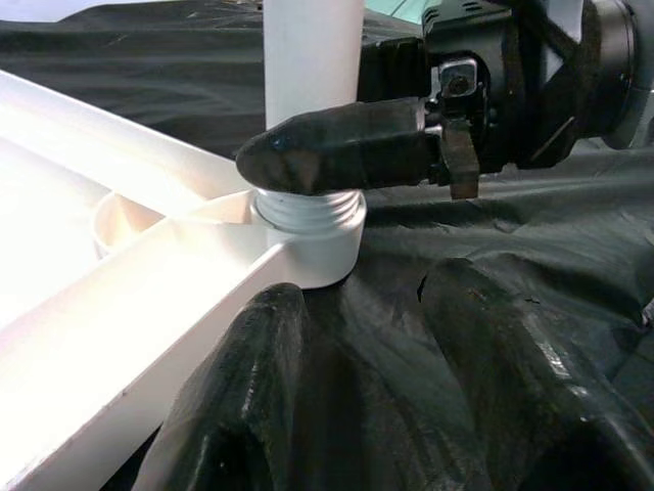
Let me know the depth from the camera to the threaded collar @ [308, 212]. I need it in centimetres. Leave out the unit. 14.2
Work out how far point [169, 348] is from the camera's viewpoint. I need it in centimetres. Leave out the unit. 11.5
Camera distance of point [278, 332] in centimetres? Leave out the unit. 7.5
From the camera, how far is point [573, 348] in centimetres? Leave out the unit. 6.1
